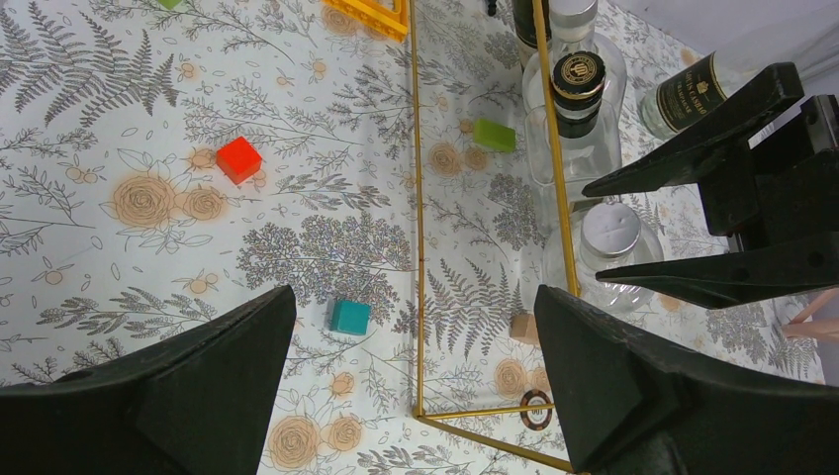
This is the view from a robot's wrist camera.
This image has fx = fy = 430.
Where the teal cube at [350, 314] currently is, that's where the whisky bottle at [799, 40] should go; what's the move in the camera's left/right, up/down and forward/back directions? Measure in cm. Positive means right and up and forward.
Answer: [-50.6, -29.8, -14.9]
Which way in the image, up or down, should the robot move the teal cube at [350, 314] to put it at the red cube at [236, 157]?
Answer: up
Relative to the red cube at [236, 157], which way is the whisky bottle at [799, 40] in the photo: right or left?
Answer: right
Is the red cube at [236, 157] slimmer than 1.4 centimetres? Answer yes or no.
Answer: no
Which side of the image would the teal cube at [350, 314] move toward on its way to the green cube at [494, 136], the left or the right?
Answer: right
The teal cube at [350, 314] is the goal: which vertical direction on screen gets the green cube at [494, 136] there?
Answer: down
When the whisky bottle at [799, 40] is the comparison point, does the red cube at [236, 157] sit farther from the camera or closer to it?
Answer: closer
